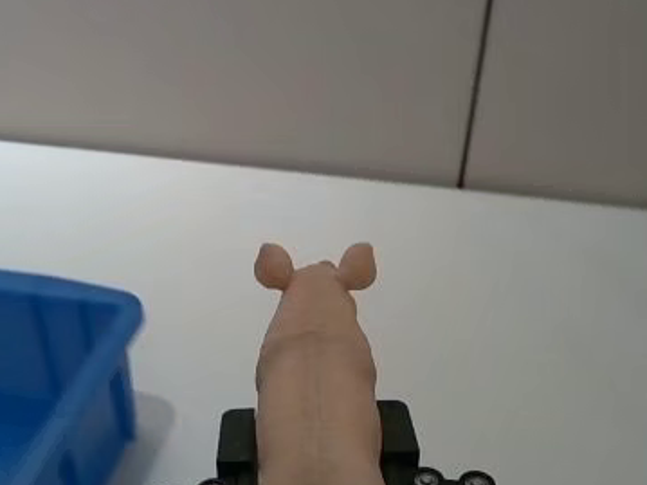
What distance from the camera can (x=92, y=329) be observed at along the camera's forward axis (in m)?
0.317

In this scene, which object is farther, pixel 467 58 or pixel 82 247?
pixel 467 58

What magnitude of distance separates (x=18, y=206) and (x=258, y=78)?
197mm

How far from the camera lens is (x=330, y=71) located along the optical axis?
0.517m

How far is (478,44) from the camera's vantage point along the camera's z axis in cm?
49.2

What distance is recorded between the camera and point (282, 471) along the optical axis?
14.1 cm

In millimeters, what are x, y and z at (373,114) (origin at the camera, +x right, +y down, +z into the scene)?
(37, -95, 531)

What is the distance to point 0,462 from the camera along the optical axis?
314 mm

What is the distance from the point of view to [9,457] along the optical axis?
317mm

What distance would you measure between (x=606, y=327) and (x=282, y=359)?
309mm

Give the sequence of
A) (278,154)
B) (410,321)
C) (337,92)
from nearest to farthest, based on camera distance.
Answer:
(410,321) → (337,92) → (278,154)

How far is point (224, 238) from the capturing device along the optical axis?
475mm

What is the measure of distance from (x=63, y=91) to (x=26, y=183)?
0.084 m

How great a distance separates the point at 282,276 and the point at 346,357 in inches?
1.29

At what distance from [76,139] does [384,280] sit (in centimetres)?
29.6

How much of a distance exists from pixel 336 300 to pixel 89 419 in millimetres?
156

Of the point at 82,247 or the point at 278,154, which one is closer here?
the point at 82,247

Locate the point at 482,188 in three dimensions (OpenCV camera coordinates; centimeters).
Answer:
(12.2, -4.2, 55.3)

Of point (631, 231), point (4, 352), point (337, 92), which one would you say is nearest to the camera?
point (4, 352)

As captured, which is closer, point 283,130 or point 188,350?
point 188,350

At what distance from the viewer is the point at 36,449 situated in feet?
0.795

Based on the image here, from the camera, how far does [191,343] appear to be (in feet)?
1.290

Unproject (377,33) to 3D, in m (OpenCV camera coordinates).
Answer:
(0.037, -0.146, 0.497)
